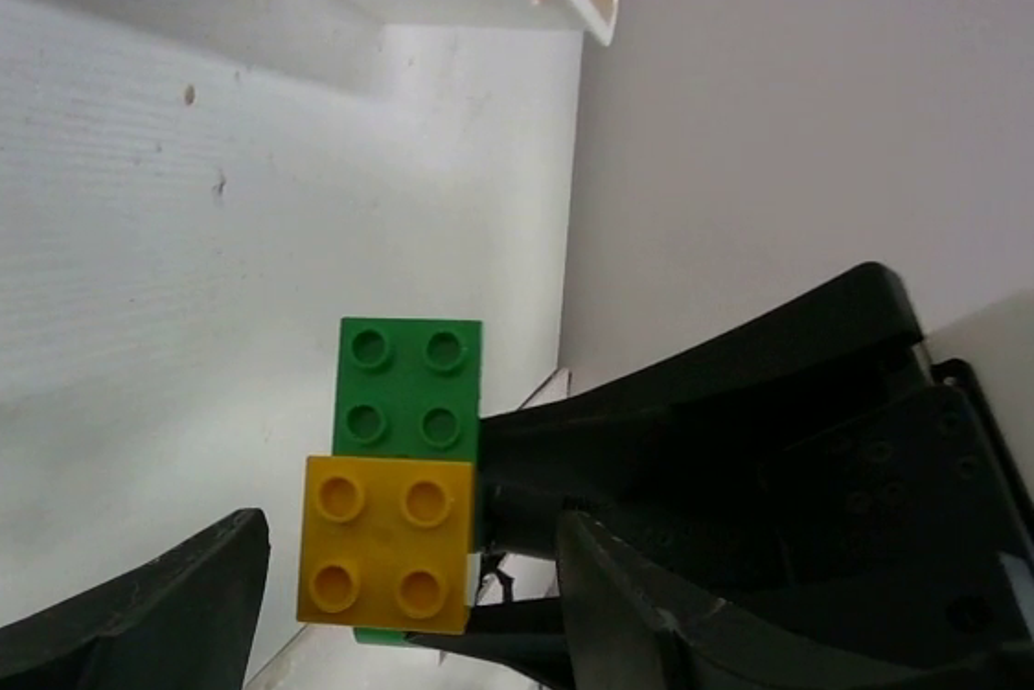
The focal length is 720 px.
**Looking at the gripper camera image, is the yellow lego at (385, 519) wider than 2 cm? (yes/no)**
Yes.

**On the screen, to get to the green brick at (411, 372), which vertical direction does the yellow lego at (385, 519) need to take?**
up

